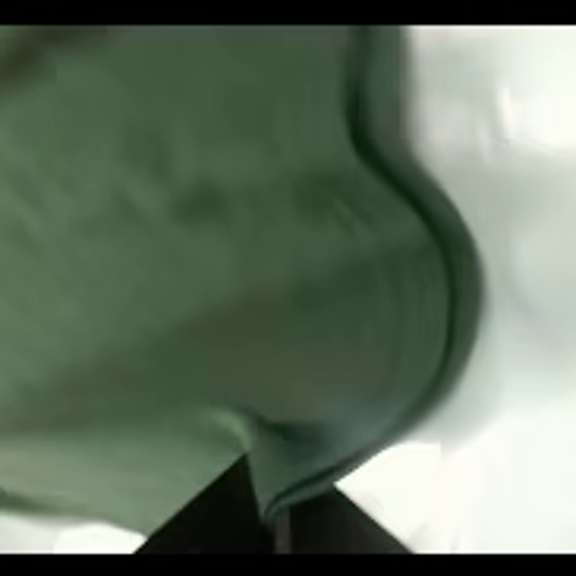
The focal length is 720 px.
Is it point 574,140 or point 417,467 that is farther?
point 417,467

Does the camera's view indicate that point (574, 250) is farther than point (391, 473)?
No

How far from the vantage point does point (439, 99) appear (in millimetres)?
162

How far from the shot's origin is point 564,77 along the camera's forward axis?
5.67 inches

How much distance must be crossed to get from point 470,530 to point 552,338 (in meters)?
0.070

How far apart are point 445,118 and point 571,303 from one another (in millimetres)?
49

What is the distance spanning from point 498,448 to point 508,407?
1.4 centimetres

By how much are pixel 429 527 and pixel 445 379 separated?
0.174 feet

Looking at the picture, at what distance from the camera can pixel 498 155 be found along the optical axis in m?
0.159

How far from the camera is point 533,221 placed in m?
0.159

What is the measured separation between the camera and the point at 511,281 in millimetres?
168

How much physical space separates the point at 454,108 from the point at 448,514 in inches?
4.55

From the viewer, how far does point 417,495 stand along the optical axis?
0.700ft

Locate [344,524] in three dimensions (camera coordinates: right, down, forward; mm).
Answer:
(11, 47, 141)

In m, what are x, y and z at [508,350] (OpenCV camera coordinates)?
(0.053, 0.015, 0.176)

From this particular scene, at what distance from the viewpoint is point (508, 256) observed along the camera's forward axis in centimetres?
16.6

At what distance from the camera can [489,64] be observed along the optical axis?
0.153 m

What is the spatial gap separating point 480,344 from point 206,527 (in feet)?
0.273

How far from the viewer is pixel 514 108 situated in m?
0.153

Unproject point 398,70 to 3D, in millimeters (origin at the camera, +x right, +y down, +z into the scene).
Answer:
(25, -49, 166)
